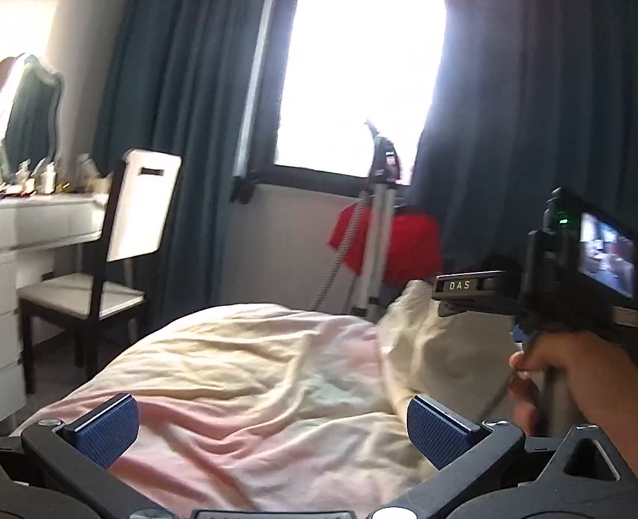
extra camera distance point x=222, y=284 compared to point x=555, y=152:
0.38 metres
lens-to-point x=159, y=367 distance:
0.50 metres
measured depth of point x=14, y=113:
1.24 metres
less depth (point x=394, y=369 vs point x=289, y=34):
point x=394, y=369
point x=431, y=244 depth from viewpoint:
1.44 metres
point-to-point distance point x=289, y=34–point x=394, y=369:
1.80 metres
